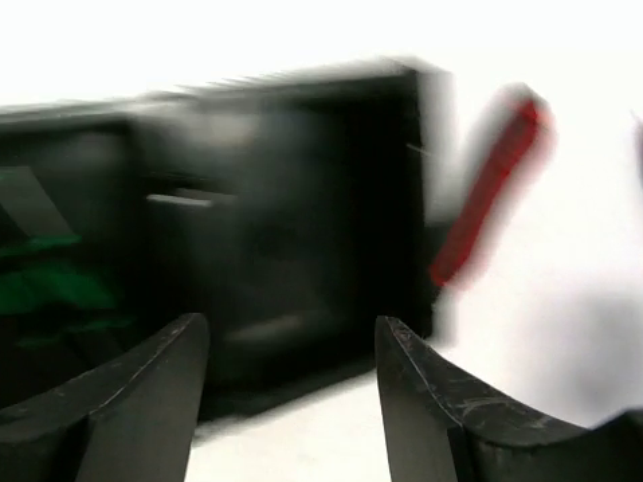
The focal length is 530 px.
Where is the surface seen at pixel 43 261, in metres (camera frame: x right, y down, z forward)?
(-0.133, 0.010, 0.248)

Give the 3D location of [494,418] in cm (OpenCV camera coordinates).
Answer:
(2.5, 2.6, 7.6)

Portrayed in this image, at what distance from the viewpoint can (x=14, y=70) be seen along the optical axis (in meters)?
0.233

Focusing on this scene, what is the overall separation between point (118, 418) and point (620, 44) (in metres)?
0.455

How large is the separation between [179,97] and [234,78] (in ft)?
0.288

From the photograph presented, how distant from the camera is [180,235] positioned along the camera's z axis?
0.279 metres

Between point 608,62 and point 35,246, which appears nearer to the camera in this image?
point 35,246

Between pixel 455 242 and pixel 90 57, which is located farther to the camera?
pixel 455 242

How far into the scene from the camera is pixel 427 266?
0.269 m

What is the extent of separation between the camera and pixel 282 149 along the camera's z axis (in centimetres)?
29.7

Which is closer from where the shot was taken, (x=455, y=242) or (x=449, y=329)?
(x=455, y=242)

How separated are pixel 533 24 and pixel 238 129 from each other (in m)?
0.223

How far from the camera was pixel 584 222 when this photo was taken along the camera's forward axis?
0.436m

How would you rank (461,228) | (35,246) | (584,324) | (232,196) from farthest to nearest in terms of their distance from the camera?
(584,324) → (461,228) → (232,196) → (35,246)

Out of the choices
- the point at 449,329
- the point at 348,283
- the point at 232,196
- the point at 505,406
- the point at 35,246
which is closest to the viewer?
the point at 505,406

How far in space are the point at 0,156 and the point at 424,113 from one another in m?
0.192

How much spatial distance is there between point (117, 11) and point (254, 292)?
0.523 ft

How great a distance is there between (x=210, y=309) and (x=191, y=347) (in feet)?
0.558

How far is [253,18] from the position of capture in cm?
27.8

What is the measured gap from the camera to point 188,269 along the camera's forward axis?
0.285m

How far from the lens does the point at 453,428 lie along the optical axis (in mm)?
71

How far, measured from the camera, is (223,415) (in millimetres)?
278

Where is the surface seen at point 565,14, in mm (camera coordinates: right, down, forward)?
(170, -158, 378)
